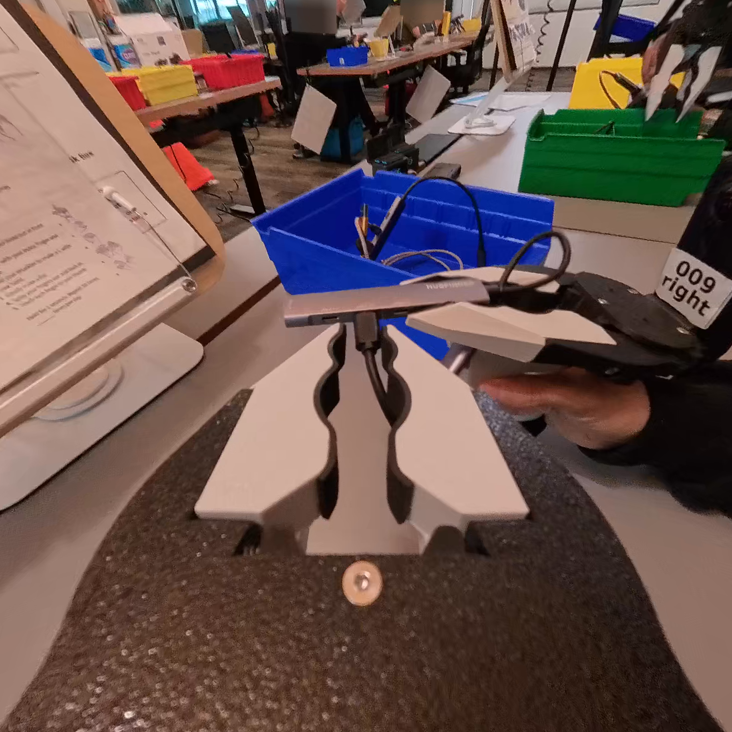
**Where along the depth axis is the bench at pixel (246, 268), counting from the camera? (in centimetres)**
Relative to the camera, the bench at pixel (246, 268) sits at a depth of 50.5 cm.

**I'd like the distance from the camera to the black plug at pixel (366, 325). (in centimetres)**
Measured from the camera, the black plug at pixel (366, 325) is 15.3 cm away.

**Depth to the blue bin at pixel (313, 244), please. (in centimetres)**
The blue bin at pixel (313, 244) lies at roughly 33.4 cm from the camera.

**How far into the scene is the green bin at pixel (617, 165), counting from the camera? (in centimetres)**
The camera depth at the green bin at pixel (617, 165) is 54.9 cm.

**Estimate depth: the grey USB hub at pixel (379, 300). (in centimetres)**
The distance between the camera and the grey USB hub at pixel (379, 300) comes out to 16.3 cm.

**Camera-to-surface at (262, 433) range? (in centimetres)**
The surface at (262, 433) has a depth from the camera of 8.2 cm.

